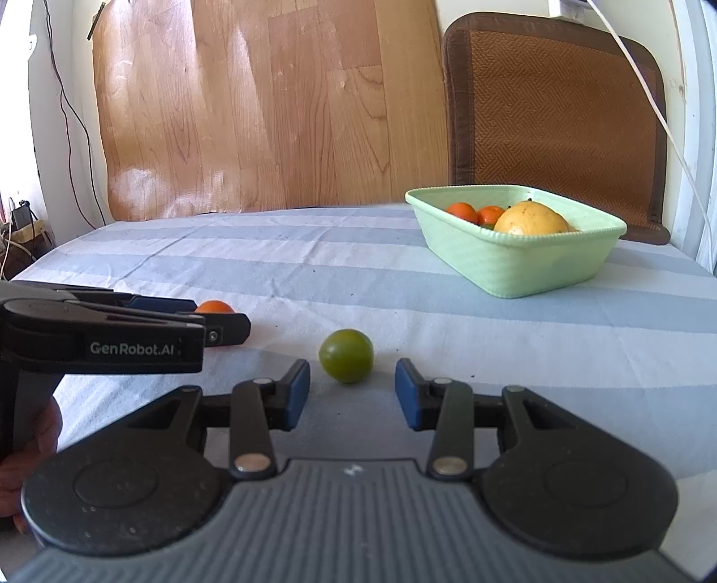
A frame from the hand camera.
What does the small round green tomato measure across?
~2.5 cm
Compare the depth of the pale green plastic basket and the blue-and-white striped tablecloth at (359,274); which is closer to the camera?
the pale green plastic basket
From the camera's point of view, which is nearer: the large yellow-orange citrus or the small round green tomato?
the small round green tomato
